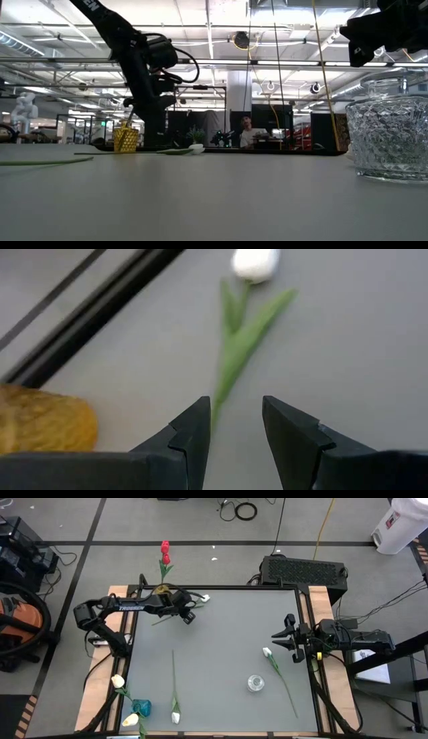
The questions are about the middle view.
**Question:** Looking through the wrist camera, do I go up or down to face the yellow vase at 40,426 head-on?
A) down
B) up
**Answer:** A

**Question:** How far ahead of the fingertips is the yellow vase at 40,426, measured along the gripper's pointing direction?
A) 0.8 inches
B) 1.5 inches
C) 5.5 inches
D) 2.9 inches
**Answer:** A

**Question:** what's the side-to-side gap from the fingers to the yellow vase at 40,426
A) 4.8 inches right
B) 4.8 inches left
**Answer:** B

